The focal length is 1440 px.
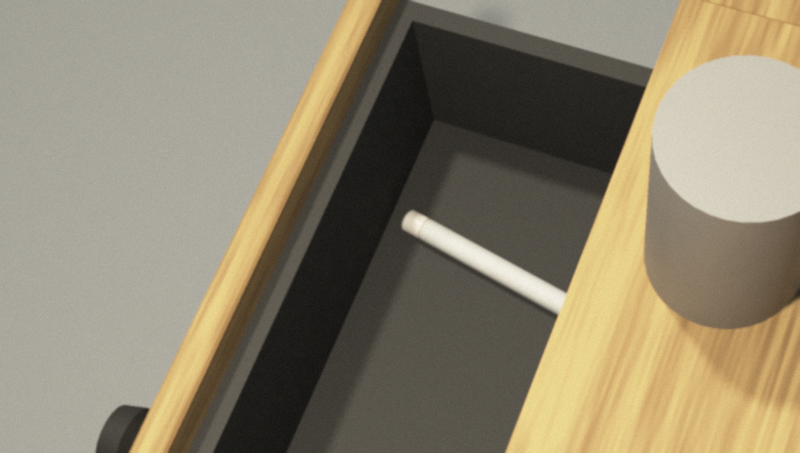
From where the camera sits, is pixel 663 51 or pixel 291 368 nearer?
pixel 663 51

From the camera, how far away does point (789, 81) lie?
0.38m

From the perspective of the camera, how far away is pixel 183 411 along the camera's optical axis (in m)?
0.47

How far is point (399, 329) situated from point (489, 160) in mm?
82

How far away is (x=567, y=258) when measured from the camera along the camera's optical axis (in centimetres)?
57.9

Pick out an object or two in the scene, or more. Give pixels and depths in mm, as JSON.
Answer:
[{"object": "pen", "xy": [484, 261], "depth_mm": 573}]

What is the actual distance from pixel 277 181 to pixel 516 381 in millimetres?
131

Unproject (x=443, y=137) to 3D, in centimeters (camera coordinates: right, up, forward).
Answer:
(1.9, 3.8, 60.9)

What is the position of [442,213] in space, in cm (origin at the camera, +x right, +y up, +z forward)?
(1.8, 0.5, 59.4)

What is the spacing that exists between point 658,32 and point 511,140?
340 mm

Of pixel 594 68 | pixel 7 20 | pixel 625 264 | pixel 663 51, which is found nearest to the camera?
pixel 625 264

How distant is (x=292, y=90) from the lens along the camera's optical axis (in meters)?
0.93

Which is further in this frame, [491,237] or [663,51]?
[491,237]

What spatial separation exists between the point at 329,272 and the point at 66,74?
1.538 ft

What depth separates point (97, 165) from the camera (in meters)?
0.92

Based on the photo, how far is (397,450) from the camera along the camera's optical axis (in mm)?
555

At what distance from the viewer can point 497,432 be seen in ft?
1.81

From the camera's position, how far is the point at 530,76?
1.787 ft
